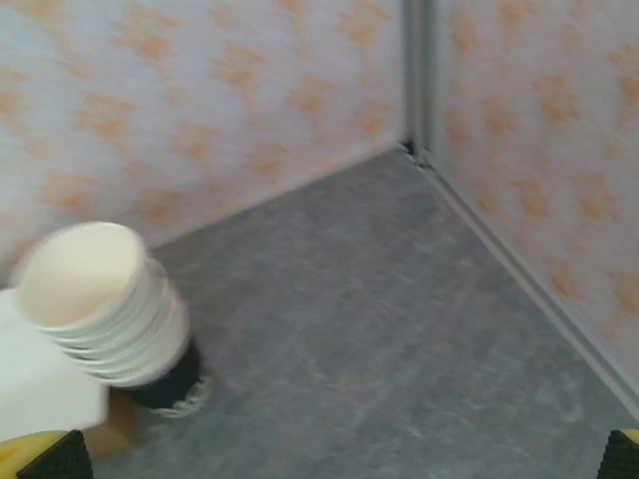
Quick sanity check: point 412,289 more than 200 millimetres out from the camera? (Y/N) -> Y
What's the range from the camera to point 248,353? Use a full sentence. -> Looking through the camera, point 248,353 is about 51.3 centimetres away.
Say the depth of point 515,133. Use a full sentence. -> From the lens, point 515,133 is about 52.2 centimetres away.
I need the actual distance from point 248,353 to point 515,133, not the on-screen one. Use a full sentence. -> The distance from point 248,353 to point 515,133 is 34.7 centimetres.
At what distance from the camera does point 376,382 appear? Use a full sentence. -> Looking through the camera, point 376,382 is about 47.2 centimetres away.
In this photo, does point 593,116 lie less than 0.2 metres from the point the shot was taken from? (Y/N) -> N
